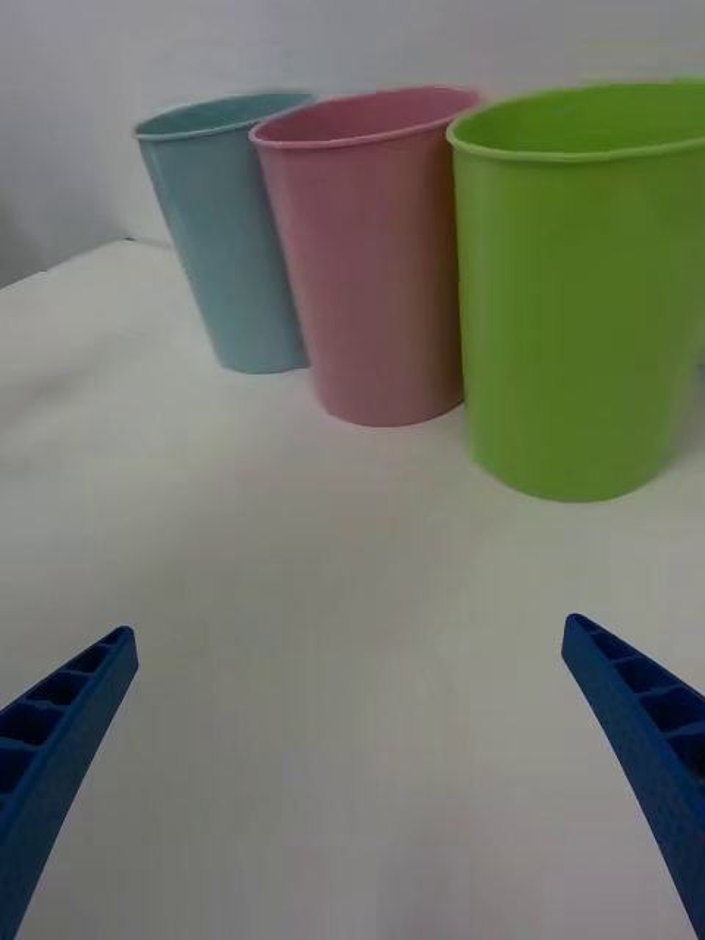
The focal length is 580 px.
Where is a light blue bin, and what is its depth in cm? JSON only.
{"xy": [226, 237], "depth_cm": 48.1}
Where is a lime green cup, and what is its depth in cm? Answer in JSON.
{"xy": [580, 310], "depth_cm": 30.4}
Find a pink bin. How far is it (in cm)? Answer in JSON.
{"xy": [375, 281], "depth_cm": 39.5}
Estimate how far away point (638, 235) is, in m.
0.27
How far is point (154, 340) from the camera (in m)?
0.68
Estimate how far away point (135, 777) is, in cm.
29.5
